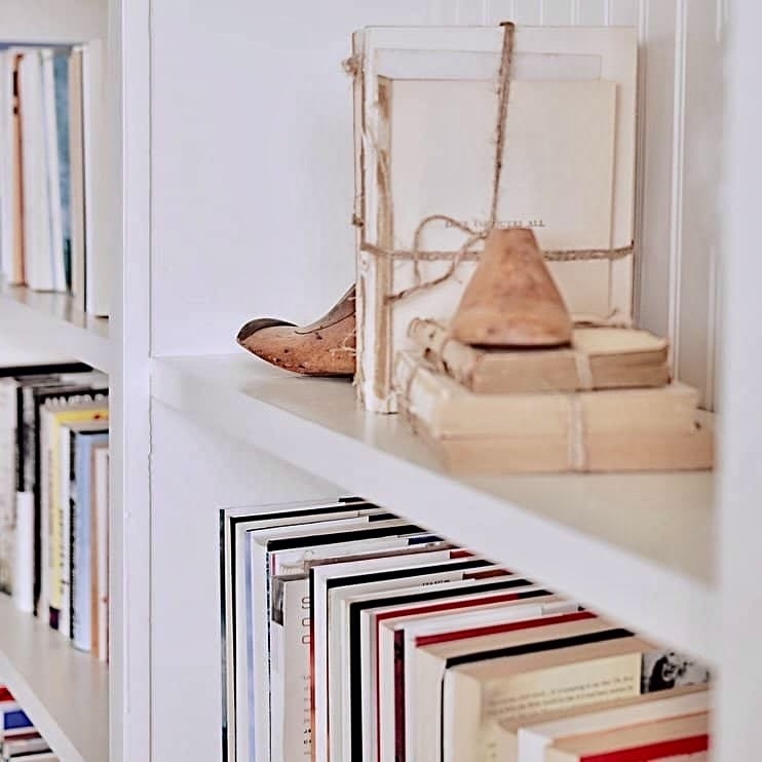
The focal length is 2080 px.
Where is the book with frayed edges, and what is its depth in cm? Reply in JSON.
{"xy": [555, 426], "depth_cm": 112.9}
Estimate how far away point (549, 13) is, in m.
1.540
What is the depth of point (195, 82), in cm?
155.3
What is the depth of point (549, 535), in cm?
103.8
